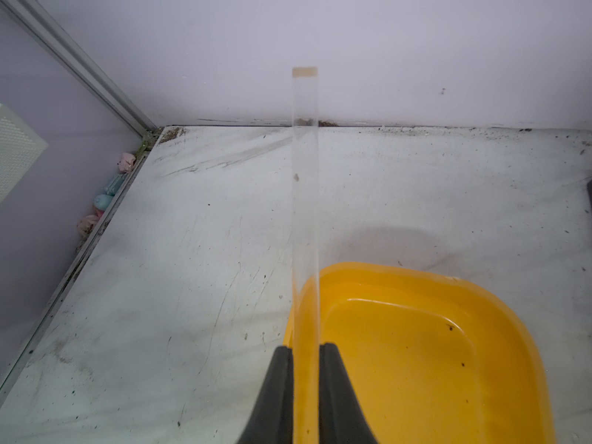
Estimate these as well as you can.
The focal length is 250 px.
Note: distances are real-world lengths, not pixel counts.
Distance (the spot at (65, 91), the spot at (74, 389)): 41 centimeters
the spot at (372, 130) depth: 34 centimeters
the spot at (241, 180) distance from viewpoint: 37 centimeters
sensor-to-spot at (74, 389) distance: 30 centimeters
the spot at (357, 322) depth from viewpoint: 24 centimeters
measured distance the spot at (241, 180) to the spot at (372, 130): 20 centimeters
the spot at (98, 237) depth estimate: 43 centimeters
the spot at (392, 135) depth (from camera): 32 centimeters
